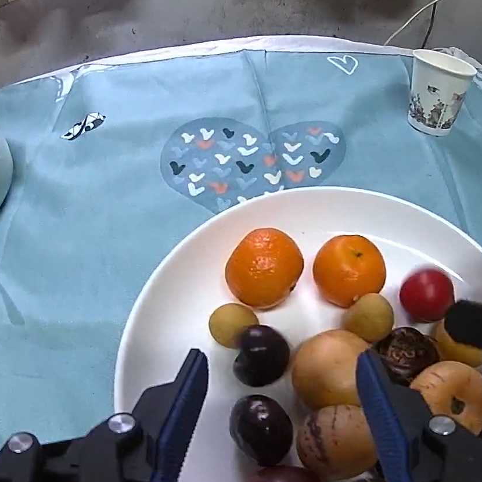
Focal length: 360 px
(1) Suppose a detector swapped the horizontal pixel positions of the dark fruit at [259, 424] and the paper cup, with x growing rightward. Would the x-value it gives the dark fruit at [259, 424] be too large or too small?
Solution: Too large.
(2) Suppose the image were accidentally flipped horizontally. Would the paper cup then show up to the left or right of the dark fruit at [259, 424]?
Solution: Left.
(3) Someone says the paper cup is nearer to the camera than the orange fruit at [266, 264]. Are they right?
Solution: No.
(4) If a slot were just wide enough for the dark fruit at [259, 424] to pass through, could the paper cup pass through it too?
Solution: No.
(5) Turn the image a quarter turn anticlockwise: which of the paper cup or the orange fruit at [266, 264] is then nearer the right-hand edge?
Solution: The orange fruit.
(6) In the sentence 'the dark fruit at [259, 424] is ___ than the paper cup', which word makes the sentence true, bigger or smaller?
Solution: Smaller.
